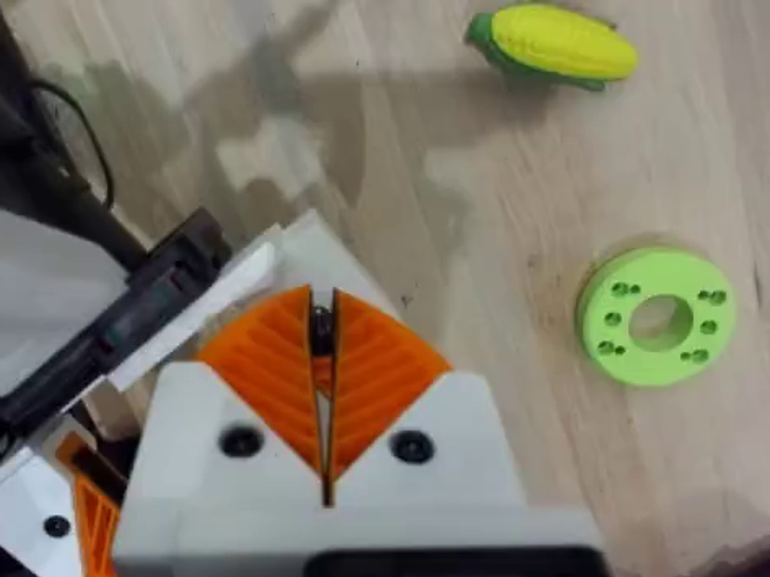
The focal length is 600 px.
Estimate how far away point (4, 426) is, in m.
0.204
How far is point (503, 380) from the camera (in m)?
0.401
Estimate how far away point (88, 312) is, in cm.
18.5
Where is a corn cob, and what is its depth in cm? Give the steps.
Pixel: (555, 46)
Opposite edges: (469, 24), (639, 62)
Size in pixels = sqrt((639 - 469)^2 + (62 - 24)^2) = 174 px
True size ≈ 9.4 cm
Distance = focal length * true size / size in pixels = 600 * 9.4 / 174 = 32.4 cm
